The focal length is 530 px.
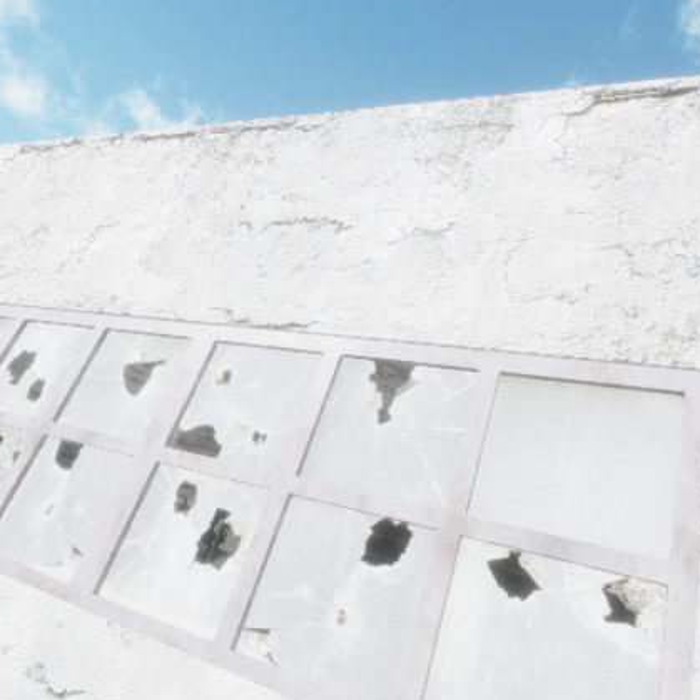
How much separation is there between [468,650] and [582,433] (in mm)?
13606

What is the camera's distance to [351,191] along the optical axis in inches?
208

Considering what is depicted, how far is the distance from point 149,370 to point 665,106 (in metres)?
12.2

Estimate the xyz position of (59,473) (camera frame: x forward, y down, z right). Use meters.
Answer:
(40.80, 9.32, -21.40)

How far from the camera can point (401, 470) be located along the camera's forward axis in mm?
14446

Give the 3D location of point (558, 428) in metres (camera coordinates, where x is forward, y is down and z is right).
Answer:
(8.86, 1.36, 3.61)

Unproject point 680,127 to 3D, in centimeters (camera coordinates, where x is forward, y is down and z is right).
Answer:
(421, -176, 265)

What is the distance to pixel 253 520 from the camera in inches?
884

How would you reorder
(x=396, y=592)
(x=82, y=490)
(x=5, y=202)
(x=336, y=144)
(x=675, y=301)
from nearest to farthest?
(x=675, y=301) → (x=336, y=144) → (x=5, y=202) → (x=396, y=592) → (x=82, y=490)

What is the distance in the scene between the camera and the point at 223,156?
6.45m

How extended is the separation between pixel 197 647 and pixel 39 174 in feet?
23.0

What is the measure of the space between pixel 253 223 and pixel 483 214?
236 cm

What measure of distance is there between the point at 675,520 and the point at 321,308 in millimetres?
3034

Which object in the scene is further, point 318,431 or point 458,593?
point 458,593

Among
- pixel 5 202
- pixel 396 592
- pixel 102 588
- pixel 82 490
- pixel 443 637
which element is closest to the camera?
pixel 102 588

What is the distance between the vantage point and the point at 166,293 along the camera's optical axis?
18.1 ft

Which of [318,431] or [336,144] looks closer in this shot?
[318,431]

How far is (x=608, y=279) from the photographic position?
12.3 ft

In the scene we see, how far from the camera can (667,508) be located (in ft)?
34.5

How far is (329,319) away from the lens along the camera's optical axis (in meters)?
4.52

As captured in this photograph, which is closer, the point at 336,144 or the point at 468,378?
the point at 336,144

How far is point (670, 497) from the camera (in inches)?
390

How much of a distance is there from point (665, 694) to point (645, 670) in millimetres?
18246
